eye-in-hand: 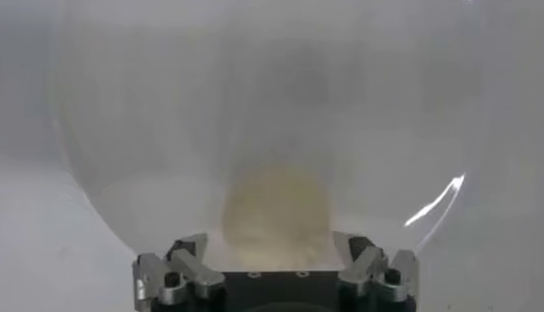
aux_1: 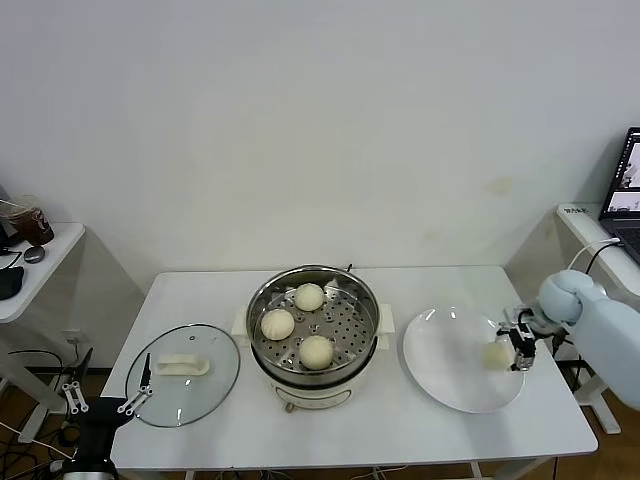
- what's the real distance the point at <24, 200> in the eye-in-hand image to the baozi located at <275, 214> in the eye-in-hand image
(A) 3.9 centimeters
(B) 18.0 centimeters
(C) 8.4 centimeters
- B
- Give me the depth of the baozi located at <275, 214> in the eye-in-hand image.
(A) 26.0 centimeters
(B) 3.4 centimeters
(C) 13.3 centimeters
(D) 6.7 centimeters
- A
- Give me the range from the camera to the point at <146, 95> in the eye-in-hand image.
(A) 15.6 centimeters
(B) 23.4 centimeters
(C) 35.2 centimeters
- B
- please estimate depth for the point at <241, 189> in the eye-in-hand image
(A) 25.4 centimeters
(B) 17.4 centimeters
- A
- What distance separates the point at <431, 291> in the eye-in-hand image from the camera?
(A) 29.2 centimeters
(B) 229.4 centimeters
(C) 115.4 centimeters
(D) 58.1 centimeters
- A
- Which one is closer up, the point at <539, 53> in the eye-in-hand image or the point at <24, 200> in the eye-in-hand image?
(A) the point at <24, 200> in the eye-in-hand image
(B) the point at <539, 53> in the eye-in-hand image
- A
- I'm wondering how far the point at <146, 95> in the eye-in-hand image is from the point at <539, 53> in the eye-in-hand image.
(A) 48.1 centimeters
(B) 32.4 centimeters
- B
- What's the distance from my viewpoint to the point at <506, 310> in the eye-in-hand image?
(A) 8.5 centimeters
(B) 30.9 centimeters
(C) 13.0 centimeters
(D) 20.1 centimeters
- B
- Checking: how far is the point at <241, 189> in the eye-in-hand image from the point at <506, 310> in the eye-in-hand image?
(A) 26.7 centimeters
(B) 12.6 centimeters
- A
